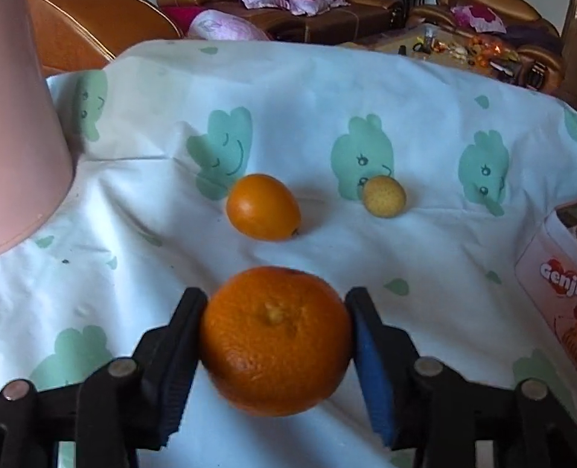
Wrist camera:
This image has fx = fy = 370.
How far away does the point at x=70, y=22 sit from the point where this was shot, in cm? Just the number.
77.4
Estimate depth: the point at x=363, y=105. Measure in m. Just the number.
0.241
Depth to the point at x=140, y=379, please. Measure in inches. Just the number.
3.0
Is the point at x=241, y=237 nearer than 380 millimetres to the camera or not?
Yes.
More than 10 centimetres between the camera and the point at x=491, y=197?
Yes.
